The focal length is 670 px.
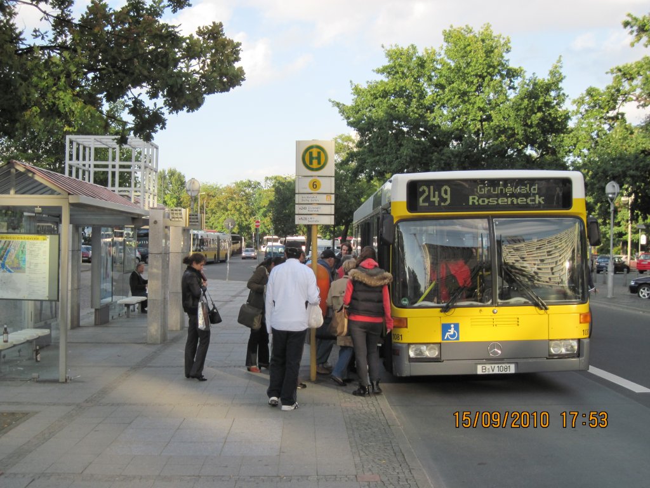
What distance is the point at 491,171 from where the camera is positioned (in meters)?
8.47

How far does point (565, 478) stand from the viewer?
5.30 m

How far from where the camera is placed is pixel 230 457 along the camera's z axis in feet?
18.4

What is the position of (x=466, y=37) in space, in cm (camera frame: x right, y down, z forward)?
(792, -1154, 3762)

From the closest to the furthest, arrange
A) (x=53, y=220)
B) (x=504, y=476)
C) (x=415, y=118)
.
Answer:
(x=504, y=476) < (x=53, y=220) < (x=415, y=118)

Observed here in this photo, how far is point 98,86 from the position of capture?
9.15 metres

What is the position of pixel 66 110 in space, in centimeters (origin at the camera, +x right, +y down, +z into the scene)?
(-407, -209, 1061)

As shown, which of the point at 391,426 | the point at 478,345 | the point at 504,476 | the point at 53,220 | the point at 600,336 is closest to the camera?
the point at 504,476

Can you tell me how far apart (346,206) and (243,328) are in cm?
3855

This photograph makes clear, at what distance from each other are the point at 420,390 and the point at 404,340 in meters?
1.27

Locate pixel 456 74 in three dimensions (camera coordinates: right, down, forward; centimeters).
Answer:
(722, -935, 3709)

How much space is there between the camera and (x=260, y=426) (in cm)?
665

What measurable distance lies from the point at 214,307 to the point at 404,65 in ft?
105

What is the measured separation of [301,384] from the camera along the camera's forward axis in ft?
28.6

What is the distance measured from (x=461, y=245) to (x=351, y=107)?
3251cm

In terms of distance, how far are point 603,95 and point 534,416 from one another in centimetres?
2669

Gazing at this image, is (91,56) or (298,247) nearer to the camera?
(298,247)

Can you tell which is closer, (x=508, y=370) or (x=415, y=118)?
(x=508, y=370)

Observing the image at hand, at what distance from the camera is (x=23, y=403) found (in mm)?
7555

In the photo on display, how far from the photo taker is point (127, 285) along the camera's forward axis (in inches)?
718

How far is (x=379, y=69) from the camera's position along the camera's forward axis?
39.6 metres

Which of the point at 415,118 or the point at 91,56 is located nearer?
the point at 91,56

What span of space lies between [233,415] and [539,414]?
334 cm
